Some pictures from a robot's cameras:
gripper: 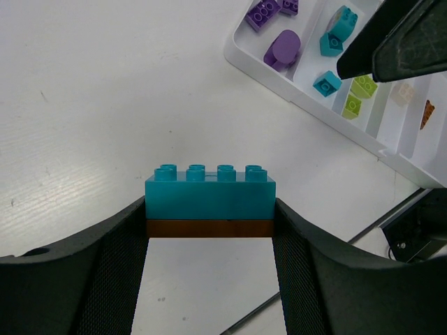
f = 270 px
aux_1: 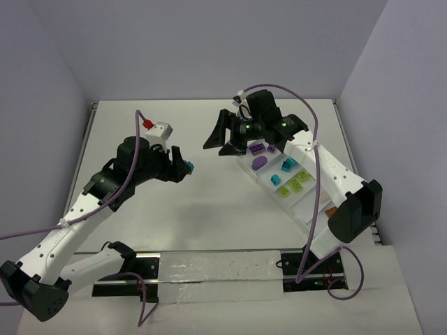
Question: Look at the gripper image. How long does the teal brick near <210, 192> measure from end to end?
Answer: 6.4 centimeters

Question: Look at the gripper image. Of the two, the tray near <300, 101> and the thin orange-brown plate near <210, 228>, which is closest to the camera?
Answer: The thin orange-brown plate

